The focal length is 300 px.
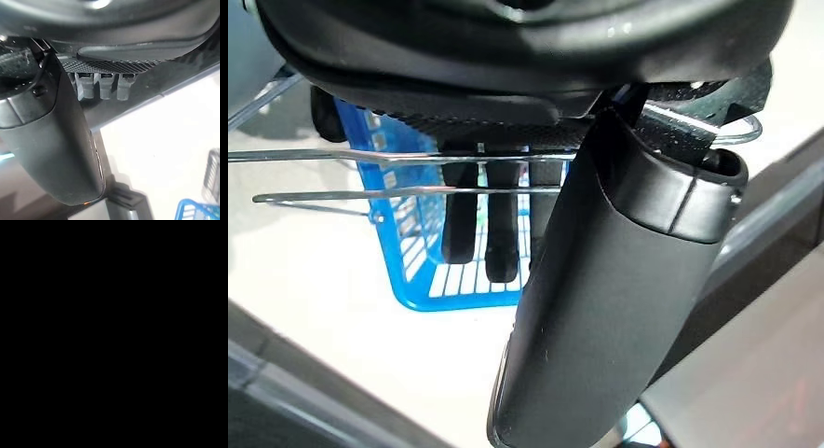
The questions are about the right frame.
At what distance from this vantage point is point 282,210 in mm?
550

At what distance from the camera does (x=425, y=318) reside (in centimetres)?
75.5
